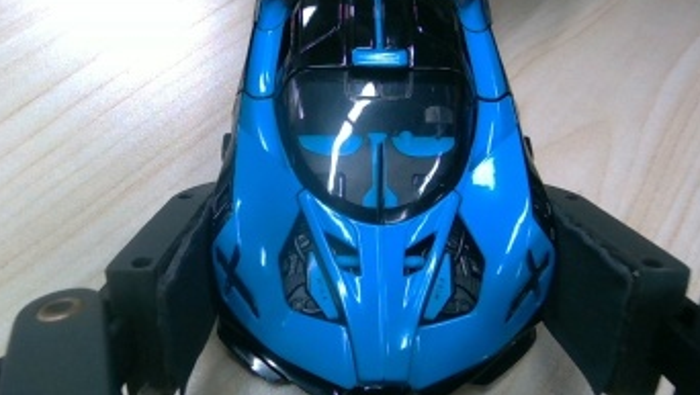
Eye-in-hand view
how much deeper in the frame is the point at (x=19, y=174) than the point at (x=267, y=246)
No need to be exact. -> 39 mm
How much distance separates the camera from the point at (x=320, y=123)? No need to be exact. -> 83 mm
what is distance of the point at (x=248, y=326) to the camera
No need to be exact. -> 75 mm
